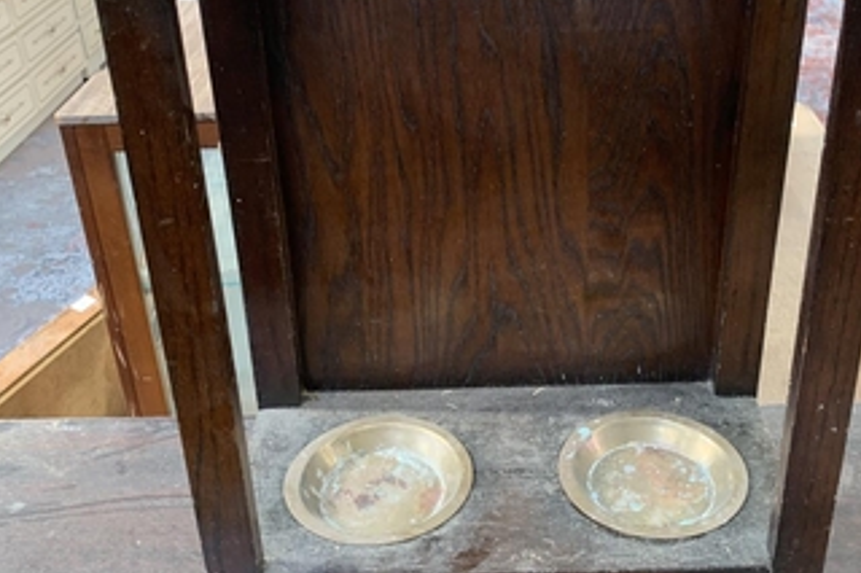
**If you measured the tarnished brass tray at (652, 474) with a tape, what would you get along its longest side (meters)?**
0.163 m

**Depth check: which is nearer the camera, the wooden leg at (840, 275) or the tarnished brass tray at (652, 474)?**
the wooden leg

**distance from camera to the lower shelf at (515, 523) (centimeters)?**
106.9 cm

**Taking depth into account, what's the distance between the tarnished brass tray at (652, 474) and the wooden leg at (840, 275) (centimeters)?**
30.1 cm

